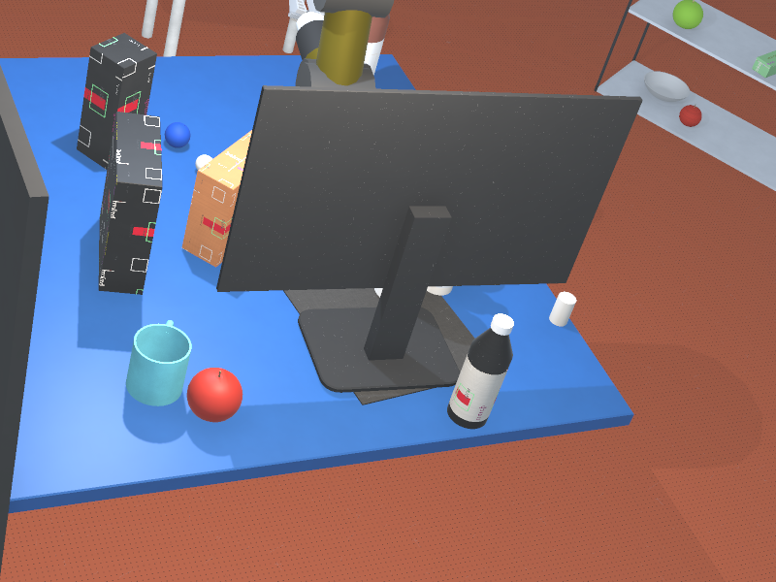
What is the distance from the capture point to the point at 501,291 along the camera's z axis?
243.8 centimetres

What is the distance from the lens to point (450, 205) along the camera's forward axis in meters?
2.089

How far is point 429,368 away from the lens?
2.236 m

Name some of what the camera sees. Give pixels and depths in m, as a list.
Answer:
- box [130, 203]: 2.107 m
- mug [158, 364]: 2.008 m

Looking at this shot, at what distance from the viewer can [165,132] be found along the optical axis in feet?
8.200

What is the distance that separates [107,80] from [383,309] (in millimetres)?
582

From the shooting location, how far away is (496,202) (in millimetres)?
2113

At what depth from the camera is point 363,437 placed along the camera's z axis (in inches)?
83.07

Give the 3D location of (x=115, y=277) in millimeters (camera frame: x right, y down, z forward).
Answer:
(-395, -19, 2193)

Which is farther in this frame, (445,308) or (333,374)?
(445,308)

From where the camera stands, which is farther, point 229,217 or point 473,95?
point 229,217

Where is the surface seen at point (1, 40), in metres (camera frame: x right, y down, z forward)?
(-0.967, -0.627, 3.778)

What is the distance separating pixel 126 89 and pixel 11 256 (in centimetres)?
73.6

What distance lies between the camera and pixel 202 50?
13.014 ft

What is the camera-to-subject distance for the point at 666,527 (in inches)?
120.07

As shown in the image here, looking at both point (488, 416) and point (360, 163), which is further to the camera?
point (488, 416)

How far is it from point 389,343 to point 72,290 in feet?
1.532

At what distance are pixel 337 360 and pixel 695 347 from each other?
5.057ft
